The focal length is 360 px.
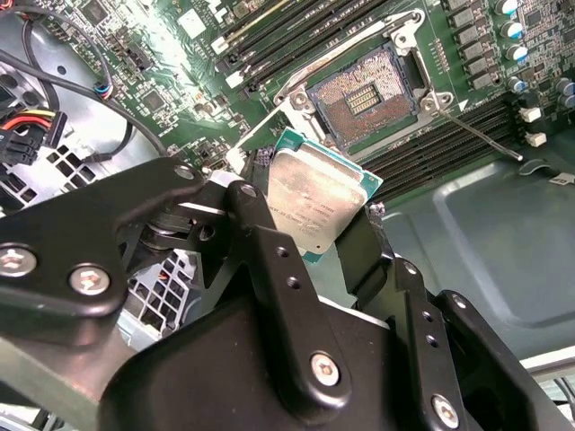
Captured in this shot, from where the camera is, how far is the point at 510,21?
20.5 cm

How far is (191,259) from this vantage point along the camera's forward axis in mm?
341

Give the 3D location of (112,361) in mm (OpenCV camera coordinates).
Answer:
(-31, 26, 63)

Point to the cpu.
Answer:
(315, 198)

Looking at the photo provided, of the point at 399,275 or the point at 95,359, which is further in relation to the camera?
the point at 399,275

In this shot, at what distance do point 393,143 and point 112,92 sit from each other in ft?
0.645

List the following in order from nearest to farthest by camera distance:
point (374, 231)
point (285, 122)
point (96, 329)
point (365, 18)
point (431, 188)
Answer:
point (96, 329), point (374, 231), point (365, 18), point (285, 122), point (431, 188)

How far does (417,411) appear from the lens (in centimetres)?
6.7

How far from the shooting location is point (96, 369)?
0.198 ft

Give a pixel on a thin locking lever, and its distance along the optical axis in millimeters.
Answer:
(488, 139), 199 millimeters

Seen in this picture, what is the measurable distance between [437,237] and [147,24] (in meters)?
0.229

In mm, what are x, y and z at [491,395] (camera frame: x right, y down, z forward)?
(54, 48, 92)

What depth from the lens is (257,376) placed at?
0.214 ft

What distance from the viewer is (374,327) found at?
9.0cm

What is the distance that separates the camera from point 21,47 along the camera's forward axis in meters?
0.218

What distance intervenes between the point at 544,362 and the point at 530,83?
17.2 cm

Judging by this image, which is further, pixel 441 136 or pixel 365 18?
pixel 441 136

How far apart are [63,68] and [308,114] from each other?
0.561 ft

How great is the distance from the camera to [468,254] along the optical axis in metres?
0.219
